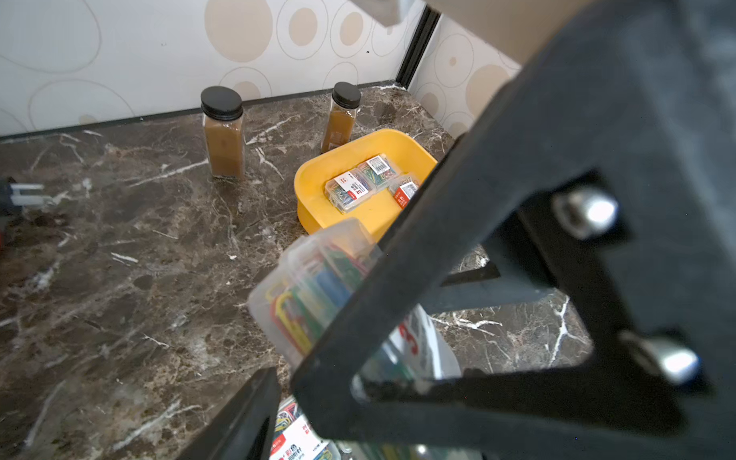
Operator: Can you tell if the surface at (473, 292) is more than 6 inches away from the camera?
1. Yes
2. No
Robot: 2
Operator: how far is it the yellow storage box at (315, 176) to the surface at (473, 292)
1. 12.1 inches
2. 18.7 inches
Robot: 1
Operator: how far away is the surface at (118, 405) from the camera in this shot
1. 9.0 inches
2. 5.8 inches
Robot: 1
